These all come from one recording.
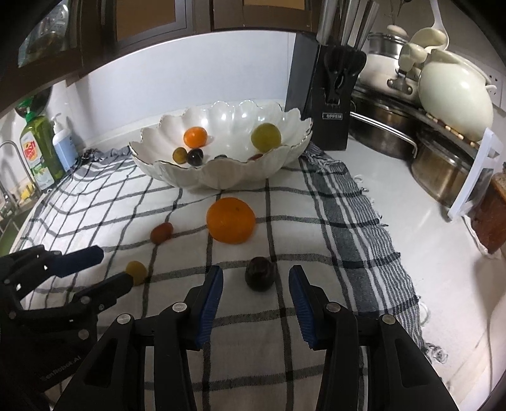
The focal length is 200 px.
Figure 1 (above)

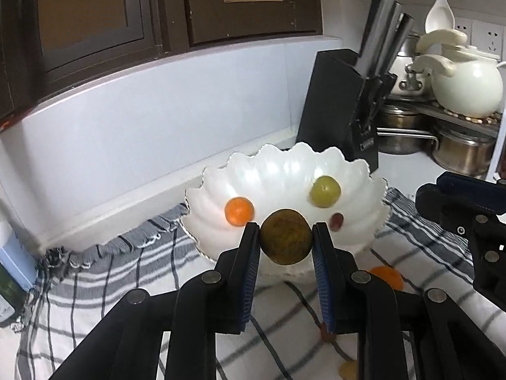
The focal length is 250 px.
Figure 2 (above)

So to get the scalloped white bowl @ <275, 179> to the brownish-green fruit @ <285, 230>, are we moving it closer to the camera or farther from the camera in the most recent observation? Closer
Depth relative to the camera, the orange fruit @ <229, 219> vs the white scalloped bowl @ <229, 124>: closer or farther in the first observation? Closer
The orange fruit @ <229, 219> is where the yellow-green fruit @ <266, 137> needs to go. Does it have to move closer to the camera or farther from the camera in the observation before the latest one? Closer
